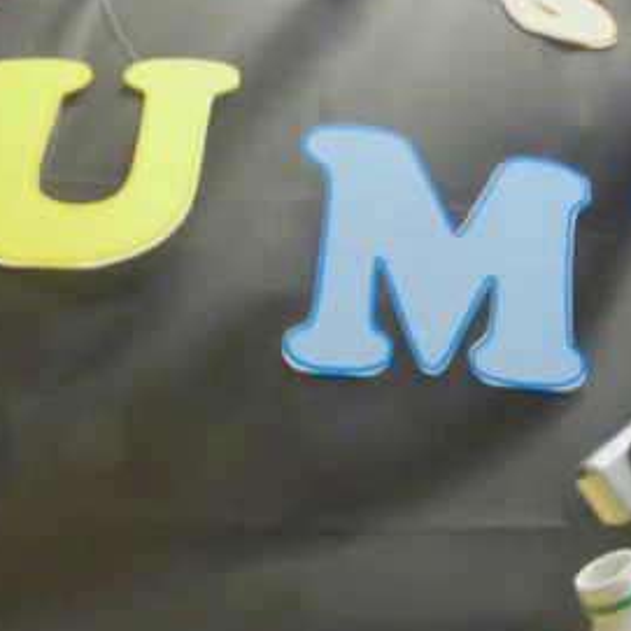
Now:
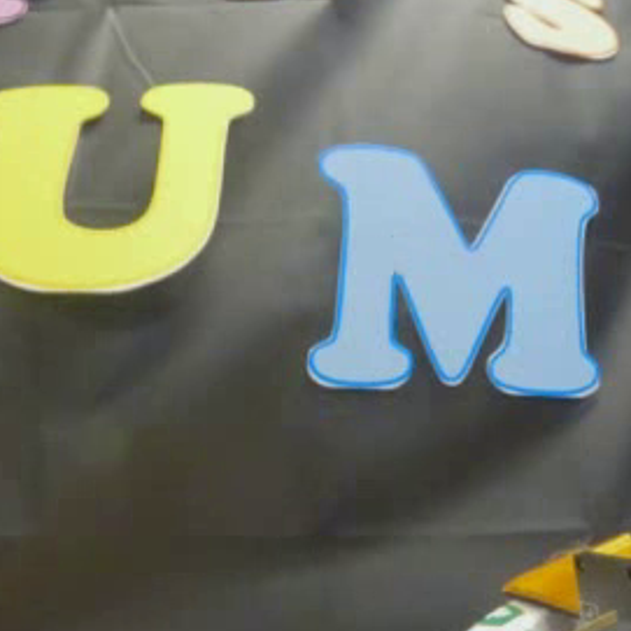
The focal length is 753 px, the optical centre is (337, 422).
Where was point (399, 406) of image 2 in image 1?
[377, 393]
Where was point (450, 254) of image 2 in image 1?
[435, 240]
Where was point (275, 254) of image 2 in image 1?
[256, 235]
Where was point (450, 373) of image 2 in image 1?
[431, 362]
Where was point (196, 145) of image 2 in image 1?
[178, 121]
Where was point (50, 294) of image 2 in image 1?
[22, 269]
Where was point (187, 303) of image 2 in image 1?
[163, 282]
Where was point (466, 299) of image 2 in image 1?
[450, 286]
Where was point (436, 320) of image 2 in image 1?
[418, 306]
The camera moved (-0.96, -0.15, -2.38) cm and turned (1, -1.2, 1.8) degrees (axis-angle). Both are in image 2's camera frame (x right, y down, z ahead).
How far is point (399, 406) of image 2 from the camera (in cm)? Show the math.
In image 1: (377, 393)
Lens distortion: small
Corrected for the turn = (377, 393) rotated by (-1, 1.2, -1.8) degrees = (392, 405)
Disparity in x = 392 - 399 = -7 px, too small to triangulate
Depth by eye ≈ 80.8 cm
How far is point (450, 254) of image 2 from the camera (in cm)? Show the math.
In image 1: (435, 240)
Lens distortion: too large to triangulate
Depth by eye ≈ 84.2 cm
